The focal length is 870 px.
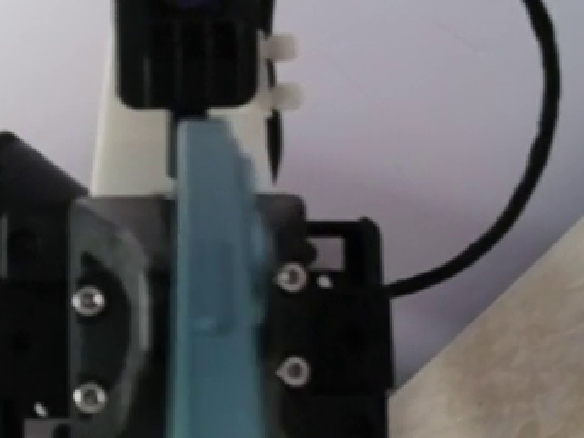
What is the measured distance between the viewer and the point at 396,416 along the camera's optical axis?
0.660 meters

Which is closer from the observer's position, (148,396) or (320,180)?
(148,396)

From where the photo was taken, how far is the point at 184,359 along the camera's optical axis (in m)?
0.074

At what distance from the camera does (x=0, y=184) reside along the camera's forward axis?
274 millimetres

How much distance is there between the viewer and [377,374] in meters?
0.220

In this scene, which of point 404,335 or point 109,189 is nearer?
point 109,189

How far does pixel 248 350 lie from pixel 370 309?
0.148 m

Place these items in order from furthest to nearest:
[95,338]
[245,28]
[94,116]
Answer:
1. [94,116]
2. [245,28]
3. [95,338]

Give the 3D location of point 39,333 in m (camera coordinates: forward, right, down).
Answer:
(0.199, -0.060, 0.027)

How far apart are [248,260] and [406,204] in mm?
617

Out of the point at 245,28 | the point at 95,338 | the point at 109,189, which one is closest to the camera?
the point at 95,338

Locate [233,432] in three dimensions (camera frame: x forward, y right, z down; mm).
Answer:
(65, -4, 16)

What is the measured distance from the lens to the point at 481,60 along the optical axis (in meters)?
0.672

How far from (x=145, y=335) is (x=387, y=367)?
0.107 metres

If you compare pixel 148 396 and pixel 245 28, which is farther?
pixel 245 28

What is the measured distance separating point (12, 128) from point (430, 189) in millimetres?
340

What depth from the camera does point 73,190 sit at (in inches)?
11.43

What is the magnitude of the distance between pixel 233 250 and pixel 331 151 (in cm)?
60.3

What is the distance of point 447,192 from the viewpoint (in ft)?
2.289

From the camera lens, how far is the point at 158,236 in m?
0.148

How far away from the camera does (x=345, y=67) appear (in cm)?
67.4

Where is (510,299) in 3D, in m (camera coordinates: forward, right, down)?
(0.653, 0.166, 0.060)

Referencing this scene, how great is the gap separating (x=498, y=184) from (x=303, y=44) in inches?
7.53
